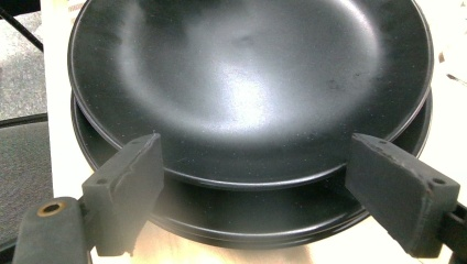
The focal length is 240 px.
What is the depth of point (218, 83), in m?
0.156
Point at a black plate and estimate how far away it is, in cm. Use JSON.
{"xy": [254, 78], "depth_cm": 15.7}
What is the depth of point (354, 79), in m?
0.145
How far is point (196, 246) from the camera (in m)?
0.129
